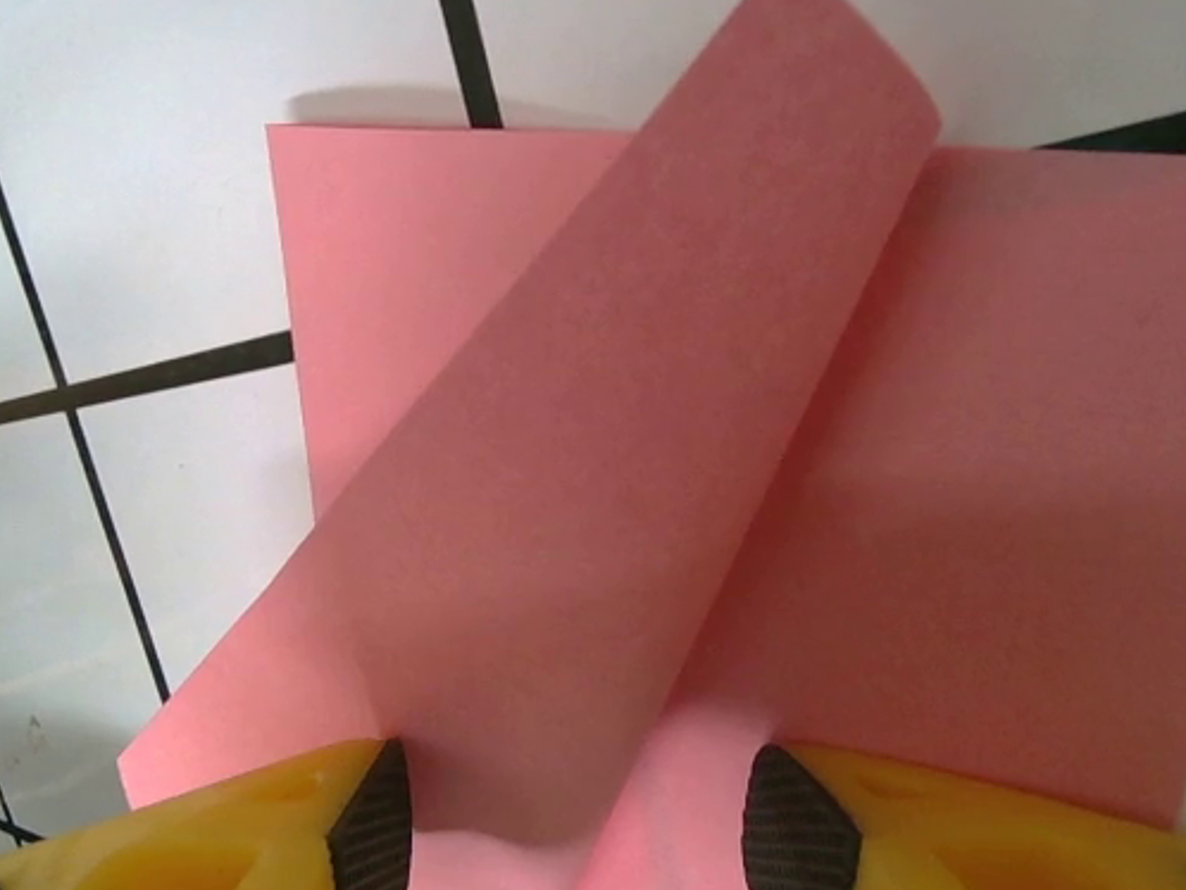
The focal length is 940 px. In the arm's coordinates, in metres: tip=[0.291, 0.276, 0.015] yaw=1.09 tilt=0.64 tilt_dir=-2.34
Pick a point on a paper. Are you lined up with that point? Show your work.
Paper: at (565, 341)
Spot straight below the gripper: (594, 783)
Error right in the picture ≈ -0.002 m
Error up in the picture ≈ 0.045 m
Picture right, in the arm's axes = (cos(yaw), sin(yaw)) = (cos(1.09), sin(1.09)) = (0.462, 0.887)
Picture up, in the arm's axes = (-sin(yaw), cos(yaw)) = (-0.887, 0.462)
Move = error right × picture right + error up × picture up = -0.002 × (0.462, 0.887) + 0.045 × (-0.887, 0.462) = (-0.041, 0.019) m
Target = tip + move = (0.291, 0.276) + (-0.041, 0.019) = (0.250, 0.295) m
Length of the move = √((-0.041)² + 0.019²) = 0.045 m
Lined up (within 0.02 m)? 0.045 ≥ 0.02, so no
